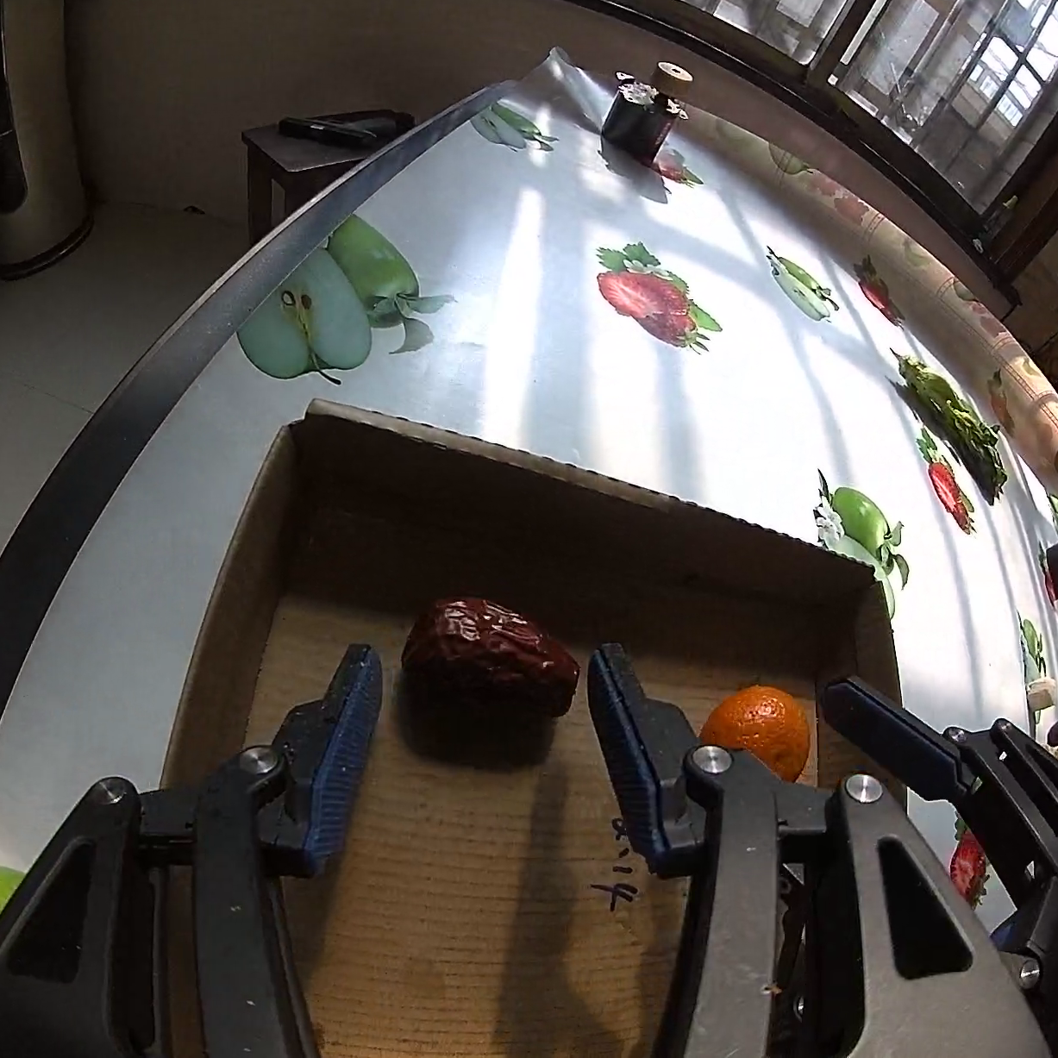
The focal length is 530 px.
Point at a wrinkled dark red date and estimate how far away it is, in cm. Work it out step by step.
Location: (471, 651)
Edge pixels: (482, 707), (500, 605)
Apparent size = √((500 − 482)² + (707 − 605)²) = 104 px
Real size ≈ 2.5 cm
Distance from the camera = focal length × real size ÷ apparent size = 530 × 2.5 ÷ 104 = 12.7 cm
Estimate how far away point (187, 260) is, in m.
1.19
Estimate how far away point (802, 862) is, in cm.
6.1
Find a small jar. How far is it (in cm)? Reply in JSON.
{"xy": [643, 114], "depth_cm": 34.1}
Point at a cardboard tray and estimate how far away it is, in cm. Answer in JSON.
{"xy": [485, 911], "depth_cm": 10.8}
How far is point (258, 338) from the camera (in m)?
0.15
